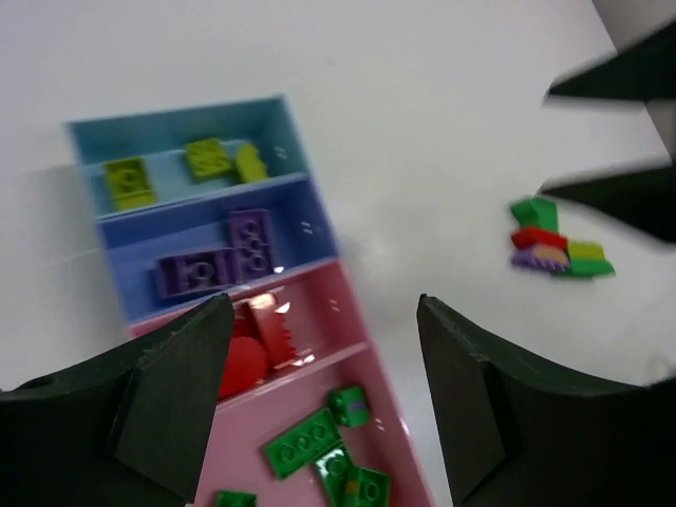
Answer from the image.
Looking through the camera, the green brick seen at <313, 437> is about 358 mm away.
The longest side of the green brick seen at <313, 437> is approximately 63 mm.
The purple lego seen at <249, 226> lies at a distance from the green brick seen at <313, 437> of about 193 mm.
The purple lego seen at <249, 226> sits 371 mm from the camera.
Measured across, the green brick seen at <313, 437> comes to 33 mm.
